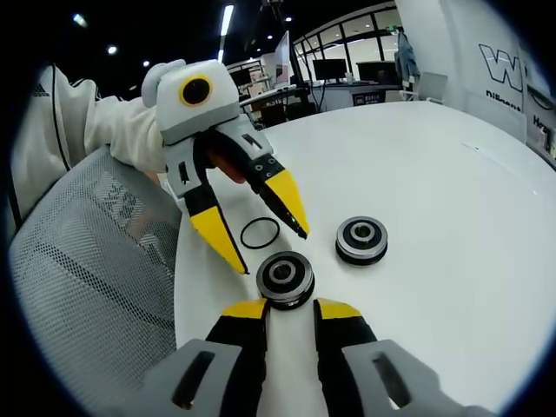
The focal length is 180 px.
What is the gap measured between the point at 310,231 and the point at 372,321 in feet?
0.33

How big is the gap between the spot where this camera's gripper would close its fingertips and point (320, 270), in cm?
3.1

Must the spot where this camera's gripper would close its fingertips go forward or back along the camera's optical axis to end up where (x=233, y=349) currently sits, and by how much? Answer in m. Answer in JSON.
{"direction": "back", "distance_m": 0.070}

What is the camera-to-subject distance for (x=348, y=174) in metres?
0.23

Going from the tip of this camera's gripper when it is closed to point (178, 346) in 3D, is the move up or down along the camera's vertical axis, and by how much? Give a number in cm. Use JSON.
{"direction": "down", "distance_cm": 5.1}

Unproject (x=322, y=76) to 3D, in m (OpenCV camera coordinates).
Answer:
(0.516, -1.950, 2.054)

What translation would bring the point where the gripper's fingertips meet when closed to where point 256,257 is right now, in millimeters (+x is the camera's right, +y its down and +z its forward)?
(-31, -21, 40)

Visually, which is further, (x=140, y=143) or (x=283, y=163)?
(x=283, y=163)

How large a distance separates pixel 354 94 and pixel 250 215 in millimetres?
2120

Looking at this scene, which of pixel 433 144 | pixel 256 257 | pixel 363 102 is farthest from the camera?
pixel 363 102

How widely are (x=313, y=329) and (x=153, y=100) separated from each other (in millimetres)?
224

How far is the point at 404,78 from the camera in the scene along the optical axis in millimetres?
1445

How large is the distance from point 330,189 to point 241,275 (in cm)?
14.0

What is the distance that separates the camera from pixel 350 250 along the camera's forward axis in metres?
0.13

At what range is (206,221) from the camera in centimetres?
11.1

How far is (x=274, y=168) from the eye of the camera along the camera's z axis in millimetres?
131

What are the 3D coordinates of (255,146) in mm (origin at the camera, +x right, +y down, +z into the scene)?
(-25, -54, 141)

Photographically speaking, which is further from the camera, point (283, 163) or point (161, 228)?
point (283, 163)

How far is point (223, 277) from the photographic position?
0.15 m

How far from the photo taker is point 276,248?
16.9 cm

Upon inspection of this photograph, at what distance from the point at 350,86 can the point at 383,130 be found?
1.85 meters

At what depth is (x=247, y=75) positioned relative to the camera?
9.426 feet

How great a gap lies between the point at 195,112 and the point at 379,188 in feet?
0.68

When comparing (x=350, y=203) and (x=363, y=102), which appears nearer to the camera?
(x=350, y=203)

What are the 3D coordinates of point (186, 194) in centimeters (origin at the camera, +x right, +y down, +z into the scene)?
(-7.2, -1.4, 11.8)

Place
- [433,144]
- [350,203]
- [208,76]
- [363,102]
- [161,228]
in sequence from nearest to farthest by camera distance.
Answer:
[208,76] < [350,203] < [161,228] < [433,144] < [363,102]

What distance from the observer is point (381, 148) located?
0.28 metres
